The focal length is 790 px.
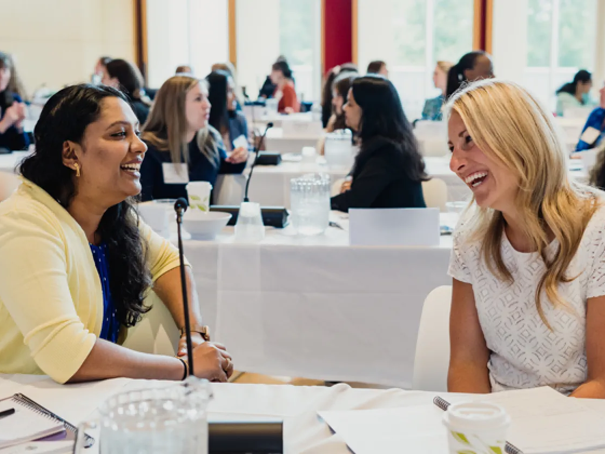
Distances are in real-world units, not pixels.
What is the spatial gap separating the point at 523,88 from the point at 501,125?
0.31ft

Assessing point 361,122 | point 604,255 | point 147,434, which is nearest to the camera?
point 147,434

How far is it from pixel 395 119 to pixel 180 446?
2.57 meters

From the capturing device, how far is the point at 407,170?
10.5 feet

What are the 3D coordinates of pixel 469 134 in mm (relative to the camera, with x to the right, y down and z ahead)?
(320, -177, 1505)

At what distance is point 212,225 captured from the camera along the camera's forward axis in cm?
274

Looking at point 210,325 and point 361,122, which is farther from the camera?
point 361,122

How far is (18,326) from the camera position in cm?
148

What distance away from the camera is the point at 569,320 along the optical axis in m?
1.49

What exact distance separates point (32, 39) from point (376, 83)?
7.78m

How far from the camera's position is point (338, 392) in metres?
1.34

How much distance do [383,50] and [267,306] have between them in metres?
9.24

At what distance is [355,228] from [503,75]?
8859 millimetres

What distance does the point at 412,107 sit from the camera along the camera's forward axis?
25.0 feet

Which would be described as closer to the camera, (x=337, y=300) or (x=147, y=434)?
(x=147, y=434)

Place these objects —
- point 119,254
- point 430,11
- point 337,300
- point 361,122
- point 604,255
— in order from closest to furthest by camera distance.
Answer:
point 604,255 → point 119,254 → point 337,300 → point 361,122 → point 430,11

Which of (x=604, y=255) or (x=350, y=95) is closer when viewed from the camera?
(x=604, y=255)

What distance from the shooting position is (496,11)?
1096cm

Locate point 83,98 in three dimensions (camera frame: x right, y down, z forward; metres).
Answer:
(-0.46, -0.27, 1.65)

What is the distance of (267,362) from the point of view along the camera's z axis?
2818 millimetres

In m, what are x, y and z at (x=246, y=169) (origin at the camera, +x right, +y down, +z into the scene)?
(-0.32, -0.33, 4.54)

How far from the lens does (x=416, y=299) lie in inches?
105

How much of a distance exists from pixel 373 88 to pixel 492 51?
8.38 metres
